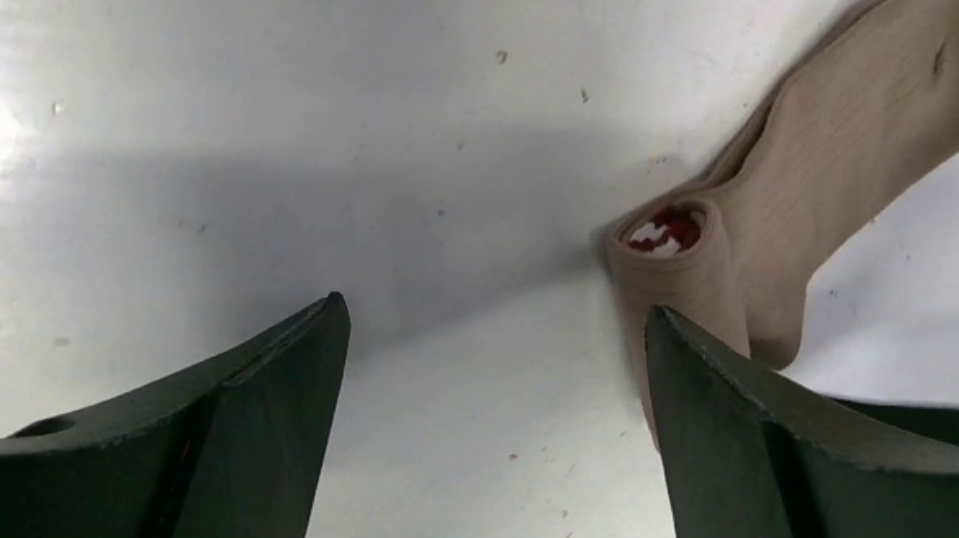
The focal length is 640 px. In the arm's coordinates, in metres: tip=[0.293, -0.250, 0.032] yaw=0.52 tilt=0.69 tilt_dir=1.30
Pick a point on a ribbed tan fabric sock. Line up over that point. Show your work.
Ribbed tan fabric sock: pixel (922, 72)
Going straight down, the gripper lands at: (453, 274)
Gap right in the picture ≈ 0.167 m
Gap up in the picture ≈ 0.043 m
Picture right, in the arm's axes = (cos(yaw), sin(yaw)) = (cos(0.52), sin(0.52)) = (0.868, 0.497)
Picture up, in the arm's axes = (-sin(yaw), cos(yaw)) = (-0.497, 0.868)
Move = gap right × picture right + gap up × picture up = 0.167 × (0.868, 0.497) + 0.043 × (-0.497, 0.868) = (0.124, 0.120) m
Target = tip + move = (0.293, -0.250) + (0.124, 0.120) = (0.417, -0.130) m
Length of the move = √(0.124² + 0.120²) = 0.173 m
Lined up already (within 0.02 m)? 0.173 ≥ 0.02, so no
